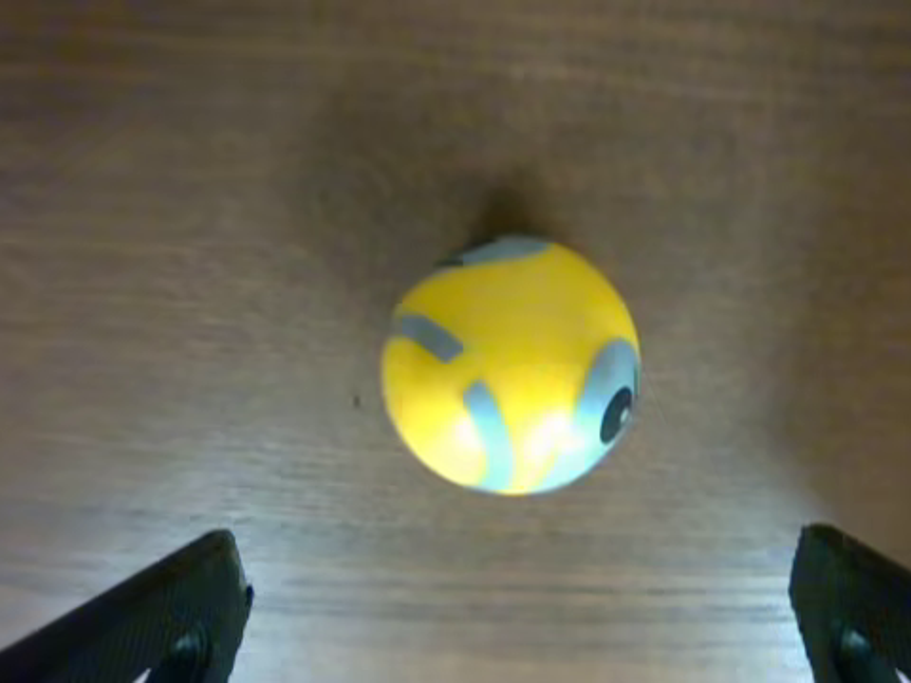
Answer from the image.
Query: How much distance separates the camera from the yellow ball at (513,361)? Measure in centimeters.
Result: 11.8 cm
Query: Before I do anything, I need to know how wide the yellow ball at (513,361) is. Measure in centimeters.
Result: 5.5 cm
